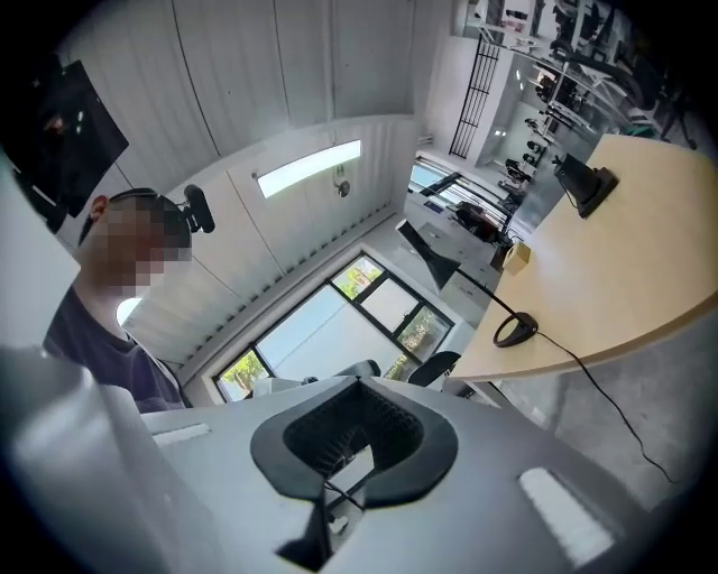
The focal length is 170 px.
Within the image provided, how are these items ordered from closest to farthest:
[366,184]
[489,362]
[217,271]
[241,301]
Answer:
[489,362] → [217,271] → [241,301] → [366,184]

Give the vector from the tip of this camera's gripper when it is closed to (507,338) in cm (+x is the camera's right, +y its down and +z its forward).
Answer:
(47.8, 9.7, 32.1)

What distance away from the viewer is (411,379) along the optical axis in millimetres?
1145

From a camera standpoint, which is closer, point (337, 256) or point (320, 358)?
point (320, 358)

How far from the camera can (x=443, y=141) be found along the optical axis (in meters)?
5.14

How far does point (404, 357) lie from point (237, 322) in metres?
2.56

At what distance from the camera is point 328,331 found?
2.64m

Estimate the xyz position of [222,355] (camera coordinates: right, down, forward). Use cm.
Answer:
(-202.1, 96.8, 203.4)

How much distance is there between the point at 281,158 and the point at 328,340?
243.3 centimetres

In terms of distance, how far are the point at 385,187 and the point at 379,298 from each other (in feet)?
6.94

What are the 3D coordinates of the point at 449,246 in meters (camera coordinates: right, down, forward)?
(1.436, -0.712, 2.473)

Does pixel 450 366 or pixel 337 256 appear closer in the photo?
pixel 450 366

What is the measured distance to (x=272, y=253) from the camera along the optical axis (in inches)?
81.43

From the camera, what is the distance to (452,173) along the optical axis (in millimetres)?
5137

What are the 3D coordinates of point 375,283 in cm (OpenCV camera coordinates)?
(29.3, -13.8, 303.3)

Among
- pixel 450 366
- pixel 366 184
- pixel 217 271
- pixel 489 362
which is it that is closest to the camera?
pixel 489 362

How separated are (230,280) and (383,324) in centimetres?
226.4

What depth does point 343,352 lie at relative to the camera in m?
2.48

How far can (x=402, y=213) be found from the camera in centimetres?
346.1

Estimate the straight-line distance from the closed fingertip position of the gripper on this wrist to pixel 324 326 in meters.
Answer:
2.67

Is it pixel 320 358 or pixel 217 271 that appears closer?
pixel 217 271

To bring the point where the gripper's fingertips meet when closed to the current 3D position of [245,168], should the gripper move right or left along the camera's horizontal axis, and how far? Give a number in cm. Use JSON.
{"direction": "left", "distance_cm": 102.0}

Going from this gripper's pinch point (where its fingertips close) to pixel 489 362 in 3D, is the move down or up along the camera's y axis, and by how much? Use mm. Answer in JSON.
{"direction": "down", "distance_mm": 190}

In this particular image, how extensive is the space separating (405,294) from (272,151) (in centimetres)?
275.1

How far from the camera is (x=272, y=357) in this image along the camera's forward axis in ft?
7.89

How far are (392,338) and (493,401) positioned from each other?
82.49 inches

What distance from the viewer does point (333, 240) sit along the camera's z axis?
114.21 inches
